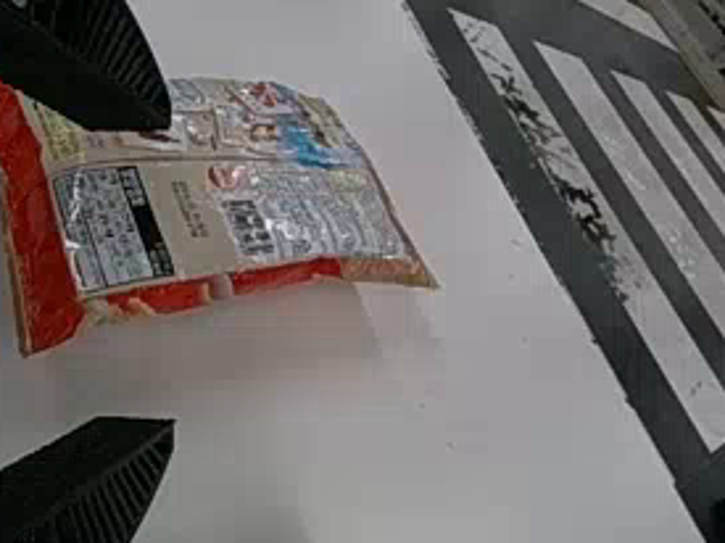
**Question:** Please determine how far apart the surface at (x=172, y=539) and the surface at (x=362, y=22) are.
(1) 288 mm
(2) 858 mm
(3) 497 mm
**Answer:** (3) 497 mm

**Question:** For the surface at (x=251, y=196) and the surface at (x=499, y=452), whose distance to the camera is larger?
(1) the surface at (x=499, y=452)
(2) the surface at (x=251, y=196)
**Answer:** (1) the surface at (x=499, y=452)

**Question:** What depth would a depth sensor at the camera report for the surface at (x=386, y=288)?
(1) 791 mm
(2) 3231 mm
(3) 392 mm
(4) 1599 mm
**Answer:** (3) 392 mm

**Question:** What depth would a depth sensor at the camera report for the surface at (x=362, y=22)?
(1) 329 mm
(2) 189 mm
(3) 996 mm
(4) 572 mm
**Answer:** (4) 572 mm

**Question:** Distance from camera: which is greater, the surface at (x=620, y=438) or the surface at (x=423, y=138)?
(1) the surface at (x=620, y=438)
(2) the surface at (x=423, y=138)
**Answer:** (2) the surface at (x=423, y=138)

**Question:** Find the depth of the surface at (x=172, y=539).
(1) 241 mm
(2) 137 mm
**Answer:** (1) 241 mm

